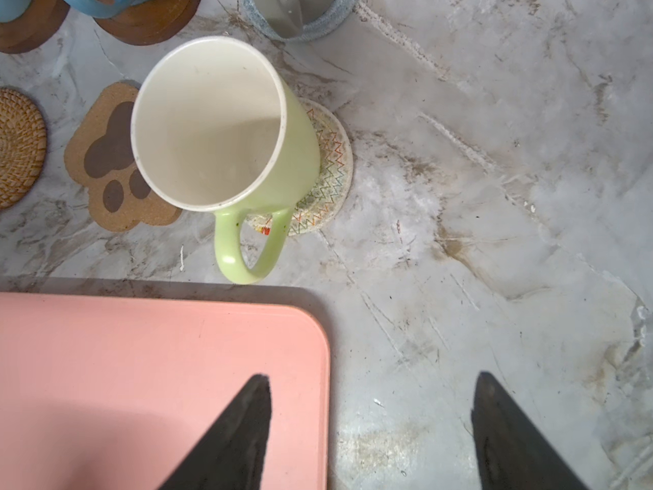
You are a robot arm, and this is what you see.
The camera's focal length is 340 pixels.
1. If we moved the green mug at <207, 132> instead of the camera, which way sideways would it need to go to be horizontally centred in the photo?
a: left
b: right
b: right
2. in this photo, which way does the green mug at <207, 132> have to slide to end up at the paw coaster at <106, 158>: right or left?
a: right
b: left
b: left
